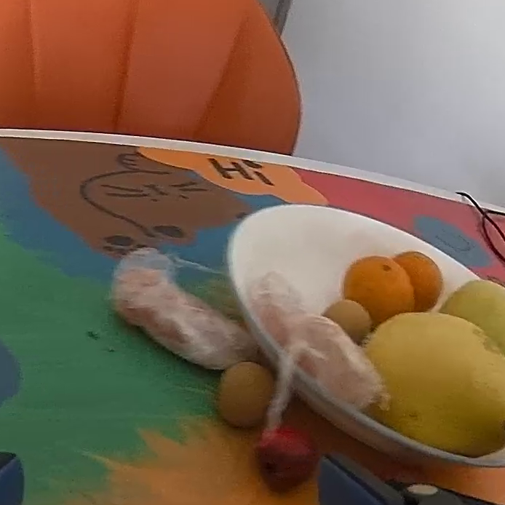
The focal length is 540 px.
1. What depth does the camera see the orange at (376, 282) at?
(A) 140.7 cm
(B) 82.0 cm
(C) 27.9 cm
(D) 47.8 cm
C
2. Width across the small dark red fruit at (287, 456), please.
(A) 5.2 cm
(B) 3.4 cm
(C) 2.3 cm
C
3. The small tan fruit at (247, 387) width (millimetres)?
22 mm
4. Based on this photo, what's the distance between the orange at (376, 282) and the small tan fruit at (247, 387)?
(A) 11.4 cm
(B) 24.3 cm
A
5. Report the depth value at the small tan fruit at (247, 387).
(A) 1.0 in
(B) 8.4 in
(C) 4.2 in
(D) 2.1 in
B
